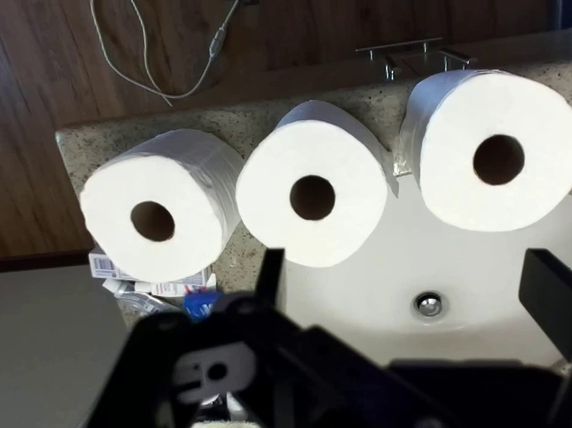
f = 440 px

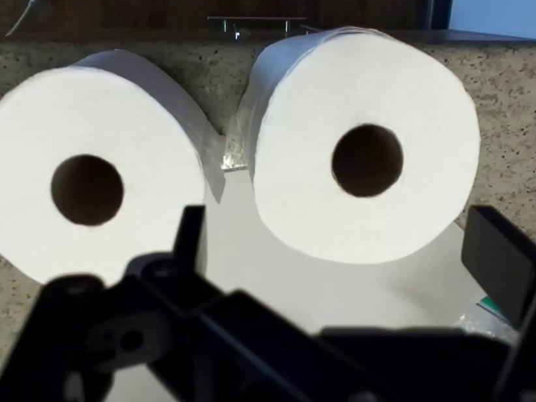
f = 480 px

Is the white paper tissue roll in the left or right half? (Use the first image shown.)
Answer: left
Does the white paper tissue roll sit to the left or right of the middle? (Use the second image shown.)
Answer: right
